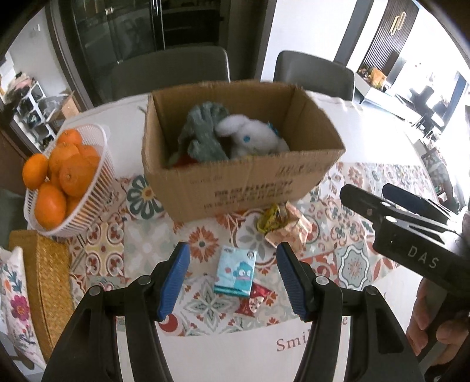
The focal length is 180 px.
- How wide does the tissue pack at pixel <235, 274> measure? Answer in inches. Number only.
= 2.1
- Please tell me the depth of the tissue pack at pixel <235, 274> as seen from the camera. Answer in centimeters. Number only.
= 23.7
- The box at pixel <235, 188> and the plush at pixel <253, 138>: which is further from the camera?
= plush
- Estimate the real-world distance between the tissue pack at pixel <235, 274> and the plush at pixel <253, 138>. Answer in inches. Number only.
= 8.0
